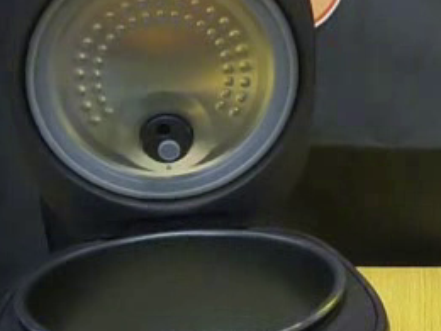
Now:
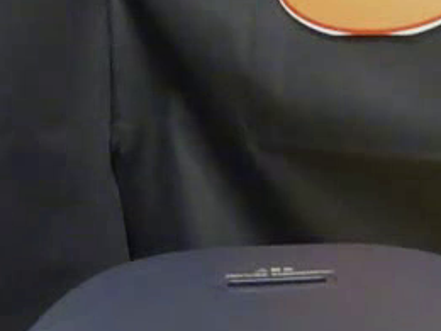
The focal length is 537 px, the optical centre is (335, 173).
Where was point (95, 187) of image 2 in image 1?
[15, 188]
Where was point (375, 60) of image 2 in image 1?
hidden
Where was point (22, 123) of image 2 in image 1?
out of view
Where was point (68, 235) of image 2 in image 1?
out of view
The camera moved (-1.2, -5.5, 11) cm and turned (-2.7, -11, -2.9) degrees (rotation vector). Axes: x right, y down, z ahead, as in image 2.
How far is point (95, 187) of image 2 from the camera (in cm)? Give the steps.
In image 1: (15, 188)
Lens distortion: too large to triangulate
Estimated depth ≈ 72.0 cm
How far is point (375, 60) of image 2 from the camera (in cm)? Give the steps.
In image 1: hidden, so can't triangulate
Estimated depth ≈ 56.7 cm
